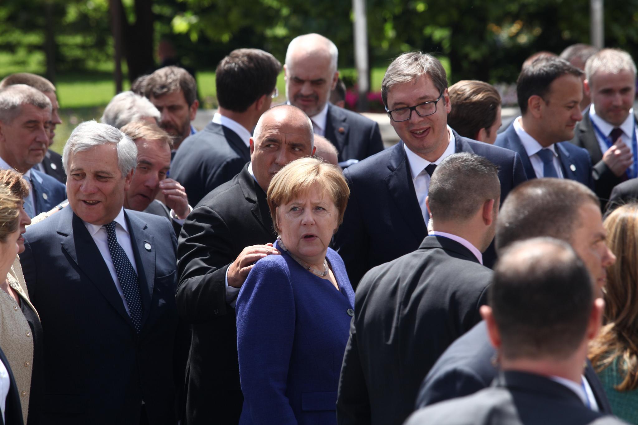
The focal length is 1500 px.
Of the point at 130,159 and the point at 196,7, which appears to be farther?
the point at 196,7

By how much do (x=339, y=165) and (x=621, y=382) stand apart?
205 inches

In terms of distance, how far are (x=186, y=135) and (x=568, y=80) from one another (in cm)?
409

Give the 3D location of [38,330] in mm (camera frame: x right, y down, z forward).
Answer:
(-1317, 556, 7066)

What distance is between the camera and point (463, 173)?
5.75 metres

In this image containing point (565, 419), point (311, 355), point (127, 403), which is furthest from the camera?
point (127, 403)

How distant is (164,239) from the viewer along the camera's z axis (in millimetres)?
8602

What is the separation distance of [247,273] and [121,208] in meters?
2.00

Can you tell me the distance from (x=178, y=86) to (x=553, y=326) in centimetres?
984

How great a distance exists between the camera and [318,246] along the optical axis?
6.60m

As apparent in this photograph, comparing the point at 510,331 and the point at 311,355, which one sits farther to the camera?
the point at 311,355

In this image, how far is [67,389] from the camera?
7.50 metres

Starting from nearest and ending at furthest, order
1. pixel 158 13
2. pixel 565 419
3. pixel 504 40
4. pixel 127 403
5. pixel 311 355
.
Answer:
pixel 565 419 < pixel 311 355 < pixel 127 403 < pixel 504 40 < pixel 158 13

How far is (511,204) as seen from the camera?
15.8ft

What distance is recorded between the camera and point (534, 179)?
4902 millimetres

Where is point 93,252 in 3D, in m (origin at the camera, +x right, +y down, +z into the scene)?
(-1.17, 0.21, 7.82)

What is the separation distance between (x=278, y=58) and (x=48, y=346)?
72.2ft

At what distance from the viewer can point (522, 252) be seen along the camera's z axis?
3.53 m

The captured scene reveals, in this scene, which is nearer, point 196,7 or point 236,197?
point 236,197

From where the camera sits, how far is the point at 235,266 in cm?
671

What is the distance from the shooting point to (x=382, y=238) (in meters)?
7.96

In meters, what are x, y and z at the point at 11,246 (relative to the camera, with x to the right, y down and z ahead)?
(-1.36, 0.15, 6.64)

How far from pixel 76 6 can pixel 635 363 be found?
179 feet
